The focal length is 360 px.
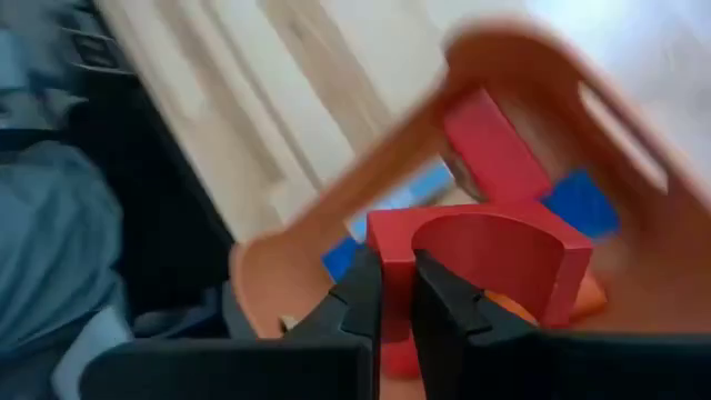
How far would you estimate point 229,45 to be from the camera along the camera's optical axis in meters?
0.295

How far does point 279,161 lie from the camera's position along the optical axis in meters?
0.293

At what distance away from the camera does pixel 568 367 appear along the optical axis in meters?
0.036

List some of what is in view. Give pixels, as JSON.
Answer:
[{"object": "red arched plastic brick", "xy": [490, 262]}]

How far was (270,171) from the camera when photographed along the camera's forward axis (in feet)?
0.982

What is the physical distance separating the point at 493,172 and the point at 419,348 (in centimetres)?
12.5

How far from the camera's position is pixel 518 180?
7.32 inches

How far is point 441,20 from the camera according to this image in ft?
0.712

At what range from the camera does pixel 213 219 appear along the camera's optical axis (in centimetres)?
34.0

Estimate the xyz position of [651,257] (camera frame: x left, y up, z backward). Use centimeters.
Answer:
(-14.0, -2.7, -17.3)

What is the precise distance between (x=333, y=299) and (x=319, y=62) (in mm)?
223

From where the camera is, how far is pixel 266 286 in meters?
0.223

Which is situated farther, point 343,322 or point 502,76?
point 502,76

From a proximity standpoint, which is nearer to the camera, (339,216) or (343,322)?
(343,322)

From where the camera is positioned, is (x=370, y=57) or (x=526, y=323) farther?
(x=370, y=57)

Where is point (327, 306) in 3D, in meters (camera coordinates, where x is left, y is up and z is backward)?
(0.007, -0.020, -0.071)

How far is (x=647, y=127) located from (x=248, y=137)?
266mm

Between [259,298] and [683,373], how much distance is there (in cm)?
20.7
